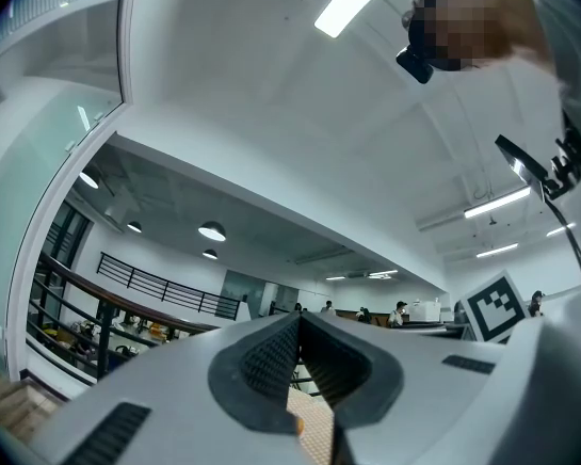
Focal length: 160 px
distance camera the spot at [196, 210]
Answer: roughly 497.0 centimeters
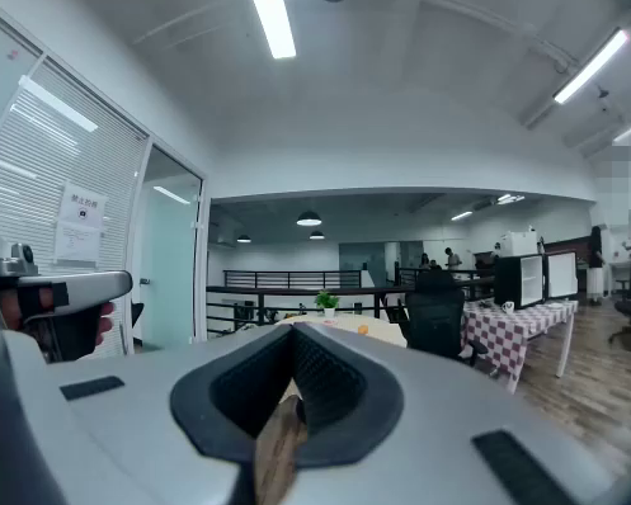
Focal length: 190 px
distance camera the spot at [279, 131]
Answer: roughly 225.3 centimeters
